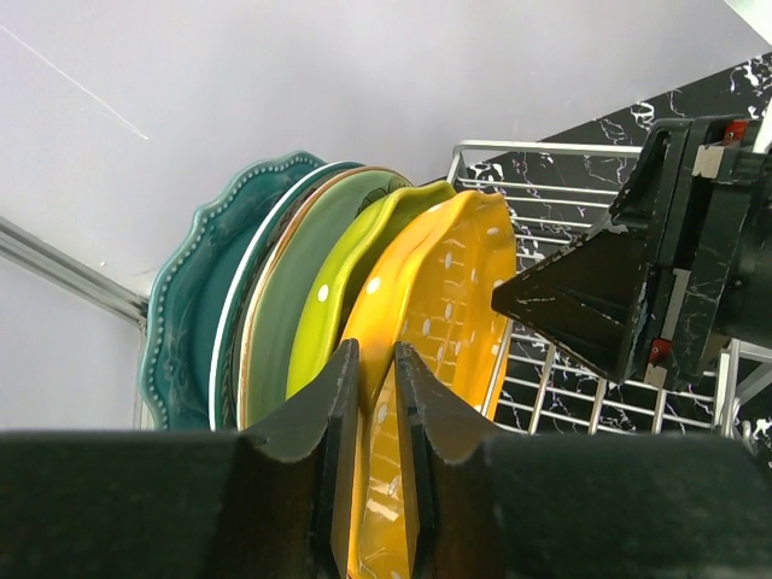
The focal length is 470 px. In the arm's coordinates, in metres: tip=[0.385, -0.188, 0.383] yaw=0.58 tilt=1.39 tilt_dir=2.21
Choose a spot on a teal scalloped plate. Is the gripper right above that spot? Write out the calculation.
Teal scalloped plate: pixel (188, 294)
Spot straight below the gripper: (385, 358)
Gap right in the image ≈ -0.101 m
Gap up in the image ≈ 0.050 m
Image right, in the arm's axes = (cos(yaw), sin(yaw)) = (cos(0.58), sin(0.58)) = (0.836, 0.548)
Image up, in the arm's axes = (-sin(yaw), cos(yaw)) = (-0.548, 0.836)
Move = gap right × image right + gap up × image up = -0.101 × (0.836, 0.548) + 0.050 × (-0.548, 0.836) = (-0.112, -0.014) m
Goal = tip + move = (0.385, -0.188) + (-0.112, -0.014) = (0.273, -0.202) m
Distance to move = √((-0.112)² + (-0.014)²) = 0.113 m
Lined up (within 0.02 m)? 0.113 ≥ 0.02, so no
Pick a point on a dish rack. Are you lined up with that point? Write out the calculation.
Dish rack: pixel (550, 395)
Spot straight below the gripper: (385, 358)
Gap right in the image ≈ 0.067 m
Gap up in the image ≈ 0.091 m (as if seen from straight overhead; perspective puts the point's pixel below the landing spot)
Image right, in the arm's axes = (cos(yaw), sin(yaw)) = (cos(0.58), sin(0.58)) = (0.836, 0.548)
Image up, in the arm's axes = (-sin(yaw), cos(yaw)) = (-0.548, 0.836)
Move = gap right × image right + gap up × image up = 0.067 × (0.836, 0.548) + 0.091 × (-0.548, 0.836) = (0.006, 0.113) m
Goal = tip + move = (0.385, -0.188) + (0.006, 0.113) = (0.391, -0.075) m
Distance to move = √(0.006² + 0.113²) = 0.113 m
Lined up (within 0.02 m)? 0.113 ≥ 0.02, so no
